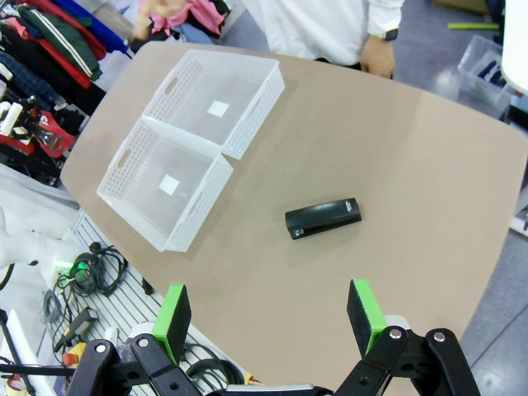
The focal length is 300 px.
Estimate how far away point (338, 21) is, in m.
0.574
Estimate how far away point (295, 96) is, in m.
0.594
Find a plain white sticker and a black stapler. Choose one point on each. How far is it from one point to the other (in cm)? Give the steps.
Plain white sticker: pixel (219, 107), depth ≈ 66.7 cm
Black stapler: pixel (305, 222), depth ≈ 45.6 cm
Difference in the image plane ≈ 30.2 cm
Depth difference = 66.7 - 45.6 = 21.1 cm
Total distance = √(difference in the image plane² + depth difference²) = √(30.2² + 21.1²) = 36.8 cm
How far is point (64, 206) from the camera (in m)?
1.940
